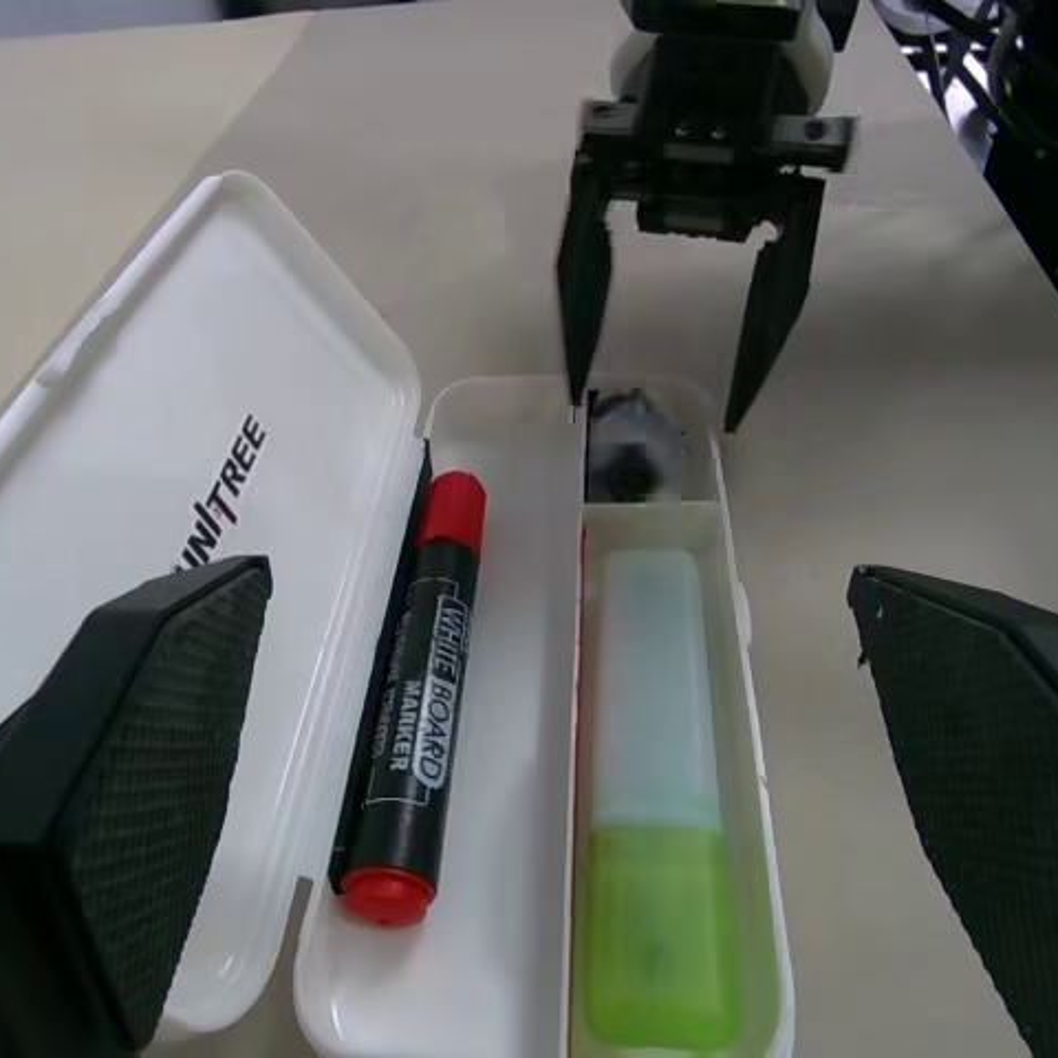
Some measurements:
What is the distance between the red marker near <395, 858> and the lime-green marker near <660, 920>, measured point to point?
about 5.0 cm
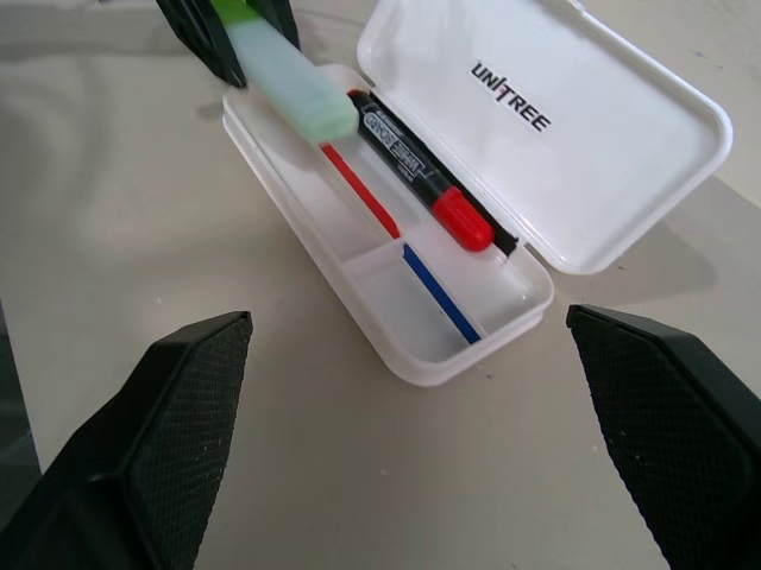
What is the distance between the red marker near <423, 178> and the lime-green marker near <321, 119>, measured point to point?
about 6.3 cm
